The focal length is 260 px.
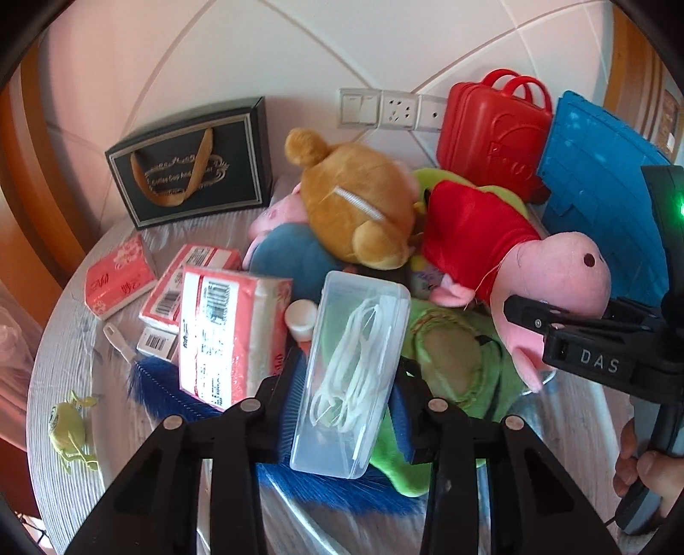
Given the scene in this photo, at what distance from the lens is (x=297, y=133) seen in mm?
179

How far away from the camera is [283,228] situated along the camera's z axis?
25.5 cm

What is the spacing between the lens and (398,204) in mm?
187

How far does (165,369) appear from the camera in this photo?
8.33 inches

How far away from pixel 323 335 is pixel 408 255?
4.08 inches

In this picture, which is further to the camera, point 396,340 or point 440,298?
point 440,298

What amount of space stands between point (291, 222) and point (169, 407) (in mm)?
231

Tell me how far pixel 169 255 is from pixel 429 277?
0.35m

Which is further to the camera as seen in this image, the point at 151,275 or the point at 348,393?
the point at 151,275

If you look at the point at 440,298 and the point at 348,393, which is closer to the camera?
the point at 348,393

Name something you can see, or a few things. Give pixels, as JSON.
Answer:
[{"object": "clear plastic box", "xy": [352, 376]}]

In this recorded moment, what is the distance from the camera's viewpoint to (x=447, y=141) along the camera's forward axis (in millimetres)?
418

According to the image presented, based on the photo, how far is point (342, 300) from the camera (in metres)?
0.10

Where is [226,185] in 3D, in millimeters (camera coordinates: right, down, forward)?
(-176, -159, 357)

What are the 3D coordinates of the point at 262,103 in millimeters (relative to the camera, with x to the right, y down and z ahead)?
(-125, -297, 332)

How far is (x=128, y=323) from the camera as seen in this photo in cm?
25.8

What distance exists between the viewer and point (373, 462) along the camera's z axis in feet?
0.45

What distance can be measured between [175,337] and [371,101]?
0.49 metres
